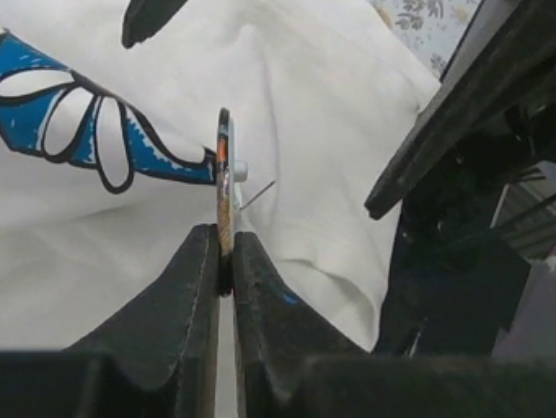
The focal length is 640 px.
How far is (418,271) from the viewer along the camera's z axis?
442mm

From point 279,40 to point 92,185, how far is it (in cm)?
28.4

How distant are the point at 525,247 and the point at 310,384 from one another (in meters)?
0.500

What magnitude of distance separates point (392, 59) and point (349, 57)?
0.046 m

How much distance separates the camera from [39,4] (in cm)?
37.1

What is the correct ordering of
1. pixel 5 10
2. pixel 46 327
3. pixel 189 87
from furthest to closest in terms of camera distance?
pixel 189 87, pixel 5 10, pixel 46 327

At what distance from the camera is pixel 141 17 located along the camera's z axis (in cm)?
15.0

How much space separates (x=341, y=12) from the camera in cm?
49.2

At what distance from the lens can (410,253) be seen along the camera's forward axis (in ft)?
1.459

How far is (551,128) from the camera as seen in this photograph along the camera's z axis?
16.00 inches

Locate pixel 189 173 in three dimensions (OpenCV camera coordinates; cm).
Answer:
(-2.5, -1.0, 18.2)

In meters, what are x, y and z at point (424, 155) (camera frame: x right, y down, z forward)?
(0.033, -0.012, 0.149)

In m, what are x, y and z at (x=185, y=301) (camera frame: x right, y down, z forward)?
(-0.014, 0.014, 0.099)

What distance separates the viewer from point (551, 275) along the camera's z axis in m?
0.508

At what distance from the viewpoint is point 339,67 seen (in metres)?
0.461

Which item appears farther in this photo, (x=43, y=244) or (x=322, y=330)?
(x=43, y=244)

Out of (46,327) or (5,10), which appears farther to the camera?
(5,10)

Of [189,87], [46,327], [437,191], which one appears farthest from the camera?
[437,191]

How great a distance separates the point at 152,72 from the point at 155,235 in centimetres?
11.3

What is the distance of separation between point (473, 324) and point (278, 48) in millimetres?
231

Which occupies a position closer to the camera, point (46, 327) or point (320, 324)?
point (320, 324)

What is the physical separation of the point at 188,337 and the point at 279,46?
1.256 ft

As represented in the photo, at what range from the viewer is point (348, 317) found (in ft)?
1.310
